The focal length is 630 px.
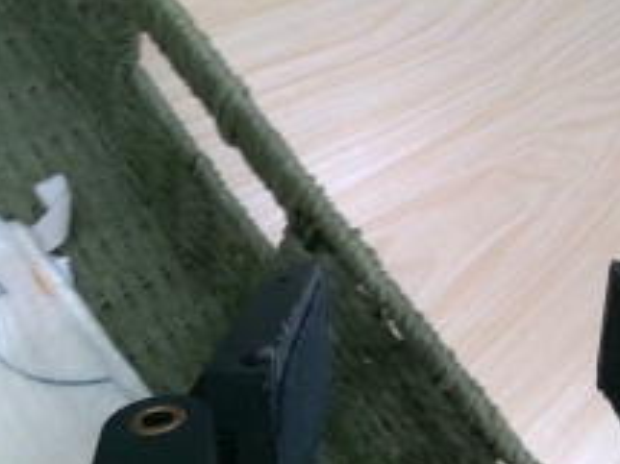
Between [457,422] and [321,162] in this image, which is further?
[321,162]

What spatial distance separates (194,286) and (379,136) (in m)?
0.13

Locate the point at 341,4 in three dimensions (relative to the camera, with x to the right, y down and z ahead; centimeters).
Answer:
(2.0, -13.1, 37.2)

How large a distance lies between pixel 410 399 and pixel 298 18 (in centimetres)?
25.3

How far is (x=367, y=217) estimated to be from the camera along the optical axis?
306 mm

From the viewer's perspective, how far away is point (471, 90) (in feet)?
1.21

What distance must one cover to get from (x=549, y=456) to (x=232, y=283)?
0.529ft

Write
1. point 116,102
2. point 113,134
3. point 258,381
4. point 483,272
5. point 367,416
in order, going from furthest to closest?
point 483,272, point 113,134, point 116,102, point 367,416, point 258,381

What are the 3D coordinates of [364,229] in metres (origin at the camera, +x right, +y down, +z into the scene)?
(0.027, -0.001, 0.303)

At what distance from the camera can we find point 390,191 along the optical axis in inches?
12.47

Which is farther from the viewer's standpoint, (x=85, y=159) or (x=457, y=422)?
(x=85, y=159)

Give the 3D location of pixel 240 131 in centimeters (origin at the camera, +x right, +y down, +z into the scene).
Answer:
(-1.7, -2.6, 17.0)

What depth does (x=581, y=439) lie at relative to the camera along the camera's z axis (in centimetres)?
27.3

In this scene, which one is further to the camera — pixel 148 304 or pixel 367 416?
pixel 148 304

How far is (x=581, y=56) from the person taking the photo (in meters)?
0.41

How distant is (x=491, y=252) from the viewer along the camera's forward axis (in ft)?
1.03

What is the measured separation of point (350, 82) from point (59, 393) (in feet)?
0.69

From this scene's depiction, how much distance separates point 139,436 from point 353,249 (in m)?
0.09

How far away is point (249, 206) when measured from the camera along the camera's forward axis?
293 mm

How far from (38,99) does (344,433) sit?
0.626ft

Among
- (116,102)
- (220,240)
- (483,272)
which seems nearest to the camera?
(220,240)

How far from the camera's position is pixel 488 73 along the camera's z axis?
0.38m

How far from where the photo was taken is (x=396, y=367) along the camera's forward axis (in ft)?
0.54
